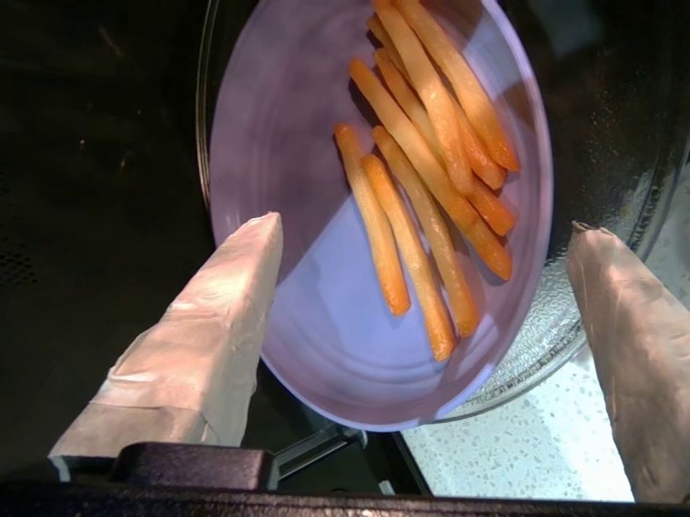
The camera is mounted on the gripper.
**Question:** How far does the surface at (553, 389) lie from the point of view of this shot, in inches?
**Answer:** 8.9 inches

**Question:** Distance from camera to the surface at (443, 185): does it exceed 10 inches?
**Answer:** no

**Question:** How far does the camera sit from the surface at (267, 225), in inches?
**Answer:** 4.8 inches

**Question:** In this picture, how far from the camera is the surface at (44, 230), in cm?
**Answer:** 29.7 centimeters

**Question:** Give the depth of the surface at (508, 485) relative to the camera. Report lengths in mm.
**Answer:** 252 millimeters

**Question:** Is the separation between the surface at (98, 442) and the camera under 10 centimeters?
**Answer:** yes

